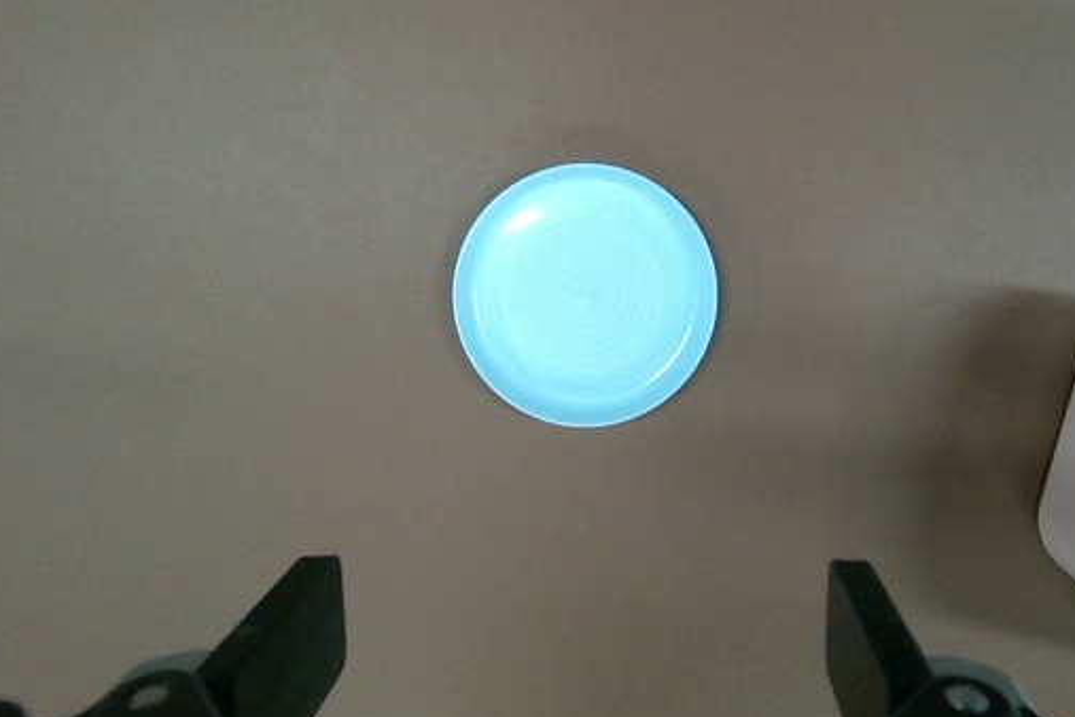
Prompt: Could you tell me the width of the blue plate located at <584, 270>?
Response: 184 mm

